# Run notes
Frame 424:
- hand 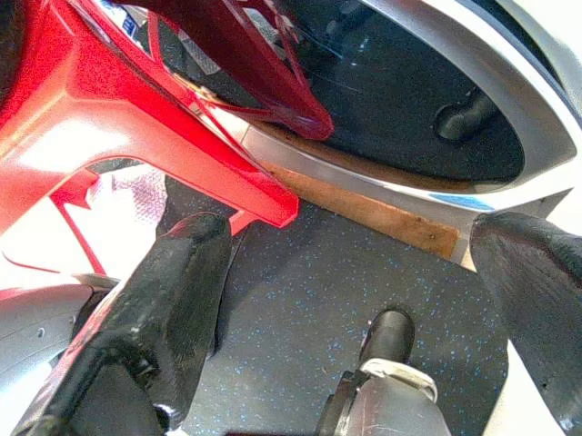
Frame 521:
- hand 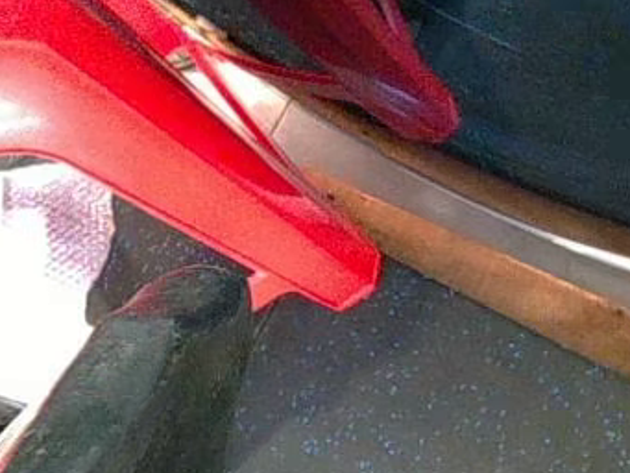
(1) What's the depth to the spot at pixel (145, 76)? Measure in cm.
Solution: 35.7
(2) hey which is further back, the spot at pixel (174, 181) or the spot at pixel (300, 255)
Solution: spot at pixel (300, 255)
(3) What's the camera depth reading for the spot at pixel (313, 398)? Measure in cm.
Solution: 65.3
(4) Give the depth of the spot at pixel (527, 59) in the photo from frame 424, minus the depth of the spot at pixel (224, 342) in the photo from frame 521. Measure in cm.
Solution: 9.2
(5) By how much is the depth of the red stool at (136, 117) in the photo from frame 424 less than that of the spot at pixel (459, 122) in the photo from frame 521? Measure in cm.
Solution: 28.5
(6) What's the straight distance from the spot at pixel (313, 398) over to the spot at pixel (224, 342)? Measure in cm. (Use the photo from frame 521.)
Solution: 58.7
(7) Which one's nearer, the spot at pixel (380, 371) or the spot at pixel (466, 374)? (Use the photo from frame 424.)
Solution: spot at pixel (380, 371)
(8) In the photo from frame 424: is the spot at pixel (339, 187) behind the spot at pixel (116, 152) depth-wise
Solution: yes
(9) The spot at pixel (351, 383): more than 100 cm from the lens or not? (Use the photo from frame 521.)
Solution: no
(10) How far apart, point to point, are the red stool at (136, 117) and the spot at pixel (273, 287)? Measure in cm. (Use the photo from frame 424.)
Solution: 41.7
